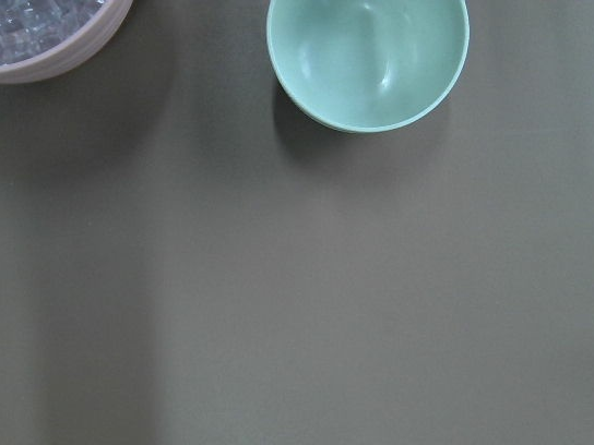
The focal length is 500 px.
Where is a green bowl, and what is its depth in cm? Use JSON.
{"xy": [365, 65], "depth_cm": 38.6}
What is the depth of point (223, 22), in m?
0.389
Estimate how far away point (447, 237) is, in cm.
39.5
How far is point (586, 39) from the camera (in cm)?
39.7
